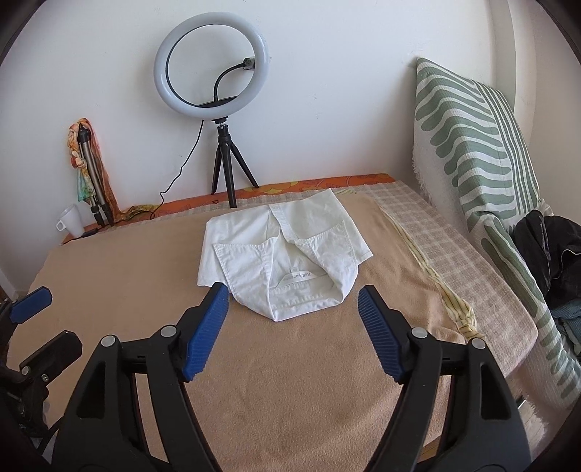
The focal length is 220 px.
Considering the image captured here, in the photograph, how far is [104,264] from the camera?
371mm

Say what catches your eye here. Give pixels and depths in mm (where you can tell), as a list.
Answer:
- checked cloth [436, 232]: 414 mm
- white shirt [283, 254]: 345 mm
- green-striped pillow [479, 145]

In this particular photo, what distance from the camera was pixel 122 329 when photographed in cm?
25.4

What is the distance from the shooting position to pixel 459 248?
36.7 centimetres

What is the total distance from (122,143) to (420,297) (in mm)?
749

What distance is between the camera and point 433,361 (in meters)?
0.052

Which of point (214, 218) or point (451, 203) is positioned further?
point (451, 203)

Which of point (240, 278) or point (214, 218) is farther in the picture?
point (214, 218)

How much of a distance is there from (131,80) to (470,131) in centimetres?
89.8

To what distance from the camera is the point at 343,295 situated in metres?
0.287

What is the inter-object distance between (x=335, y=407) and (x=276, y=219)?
0.314 m

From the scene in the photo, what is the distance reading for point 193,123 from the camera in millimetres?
480

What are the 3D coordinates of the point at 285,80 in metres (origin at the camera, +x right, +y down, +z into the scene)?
(-0.015, -0.366, 0.466)

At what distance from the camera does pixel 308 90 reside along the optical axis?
0.493 m

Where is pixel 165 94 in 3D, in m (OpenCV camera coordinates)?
(-0.274, -0.289, 0.363)

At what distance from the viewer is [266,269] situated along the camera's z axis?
31.7 centimetres

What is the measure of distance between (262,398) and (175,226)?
41.6 cm

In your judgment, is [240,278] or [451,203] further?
[451,203]
